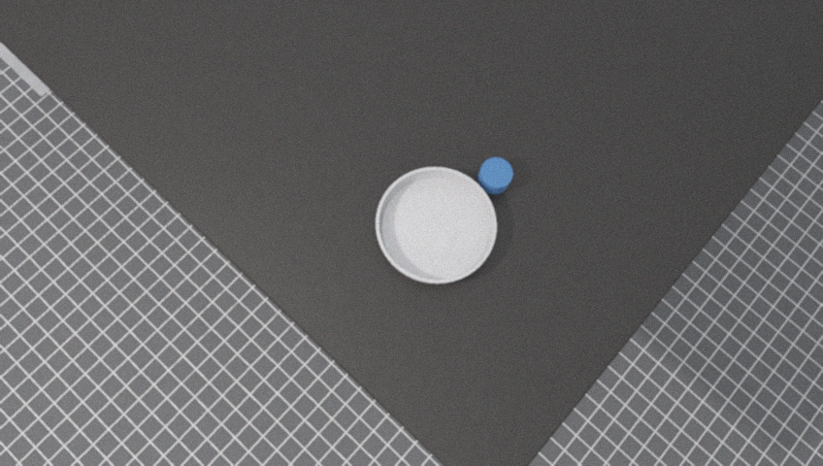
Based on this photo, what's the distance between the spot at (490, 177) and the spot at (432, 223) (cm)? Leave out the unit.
7.8
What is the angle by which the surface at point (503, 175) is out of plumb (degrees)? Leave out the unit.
90
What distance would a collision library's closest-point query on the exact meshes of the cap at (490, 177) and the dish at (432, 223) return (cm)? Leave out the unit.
0.7
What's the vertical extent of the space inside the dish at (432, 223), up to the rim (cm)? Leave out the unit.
1.6
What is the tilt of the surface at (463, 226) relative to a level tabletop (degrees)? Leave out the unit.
0
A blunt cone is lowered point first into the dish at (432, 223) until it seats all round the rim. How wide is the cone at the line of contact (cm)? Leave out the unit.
11.8
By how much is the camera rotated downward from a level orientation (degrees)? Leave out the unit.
73
